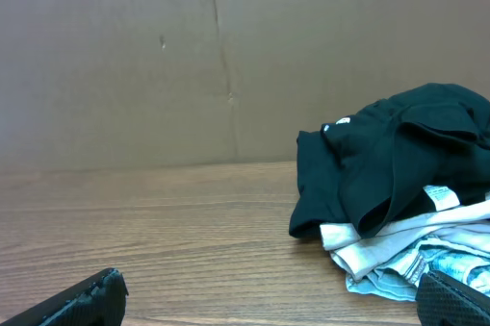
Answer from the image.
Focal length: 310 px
Measured sideways from the fingers, the position of the black cloth @ (x=420, y=140) is 5.6 inches to the right.
Ignoring sideways offset, the black cloth @ (x=420, y=140) is ahead of the fingertips along the gripper's pointing direction by 8.3 inches.
